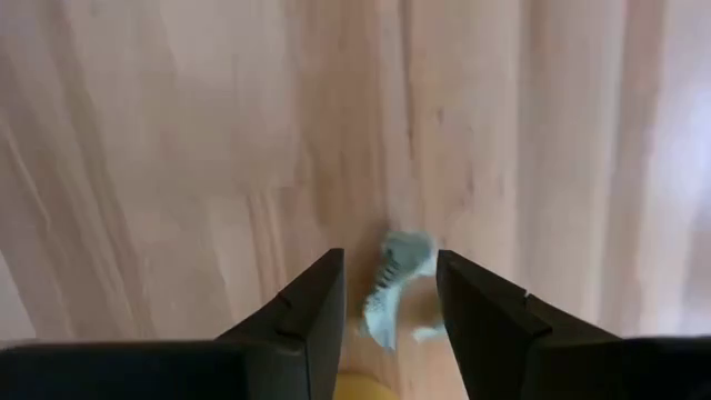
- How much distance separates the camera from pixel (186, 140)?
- 14.1 centimetres
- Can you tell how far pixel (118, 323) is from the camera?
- 16.2 centimetres
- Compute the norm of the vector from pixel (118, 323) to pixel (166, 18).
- 13.2 centimetres
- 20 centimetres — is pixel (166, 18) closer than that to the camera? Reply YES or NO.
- YES
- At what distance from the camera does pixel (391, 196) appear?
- 15.3 centimetres
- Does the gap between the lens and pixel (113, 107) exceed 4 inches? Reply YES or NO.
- YES
